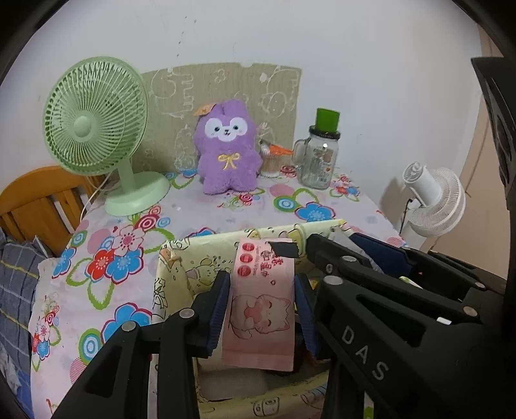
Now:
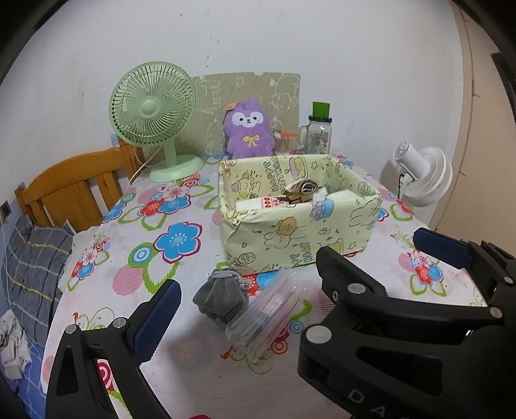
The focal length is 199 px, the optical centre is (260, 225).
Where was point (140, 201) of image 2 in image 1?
[89, 249]
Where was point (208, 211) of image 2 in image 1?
hidden
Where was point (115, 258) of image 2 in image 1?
[66, 342]
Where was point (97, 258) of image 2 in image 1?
[51, 335]
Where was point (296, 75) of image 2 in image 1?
[296, 70]
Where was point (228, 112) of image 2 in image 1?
[201, 118]
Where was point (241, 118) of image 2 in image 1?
[217, 128]
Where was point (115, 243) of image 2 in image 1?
[63, 320]
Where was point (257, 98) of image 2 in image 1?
[242, 98]
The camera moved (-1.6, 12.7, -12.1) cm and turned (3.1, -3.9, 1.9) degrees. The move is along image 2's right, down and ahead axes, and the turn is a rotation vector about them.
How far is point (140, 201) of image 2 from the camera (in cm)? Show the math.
Same point in image 1: (89, 249)
Lens distortion: too large to triangulate
Depth by eye ≈ 40.8 cm
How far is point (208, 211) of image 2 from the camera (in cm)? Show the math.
Same point in image 1: hidden, so can't triangulate
Depth by eye ≈ 36.2 cm
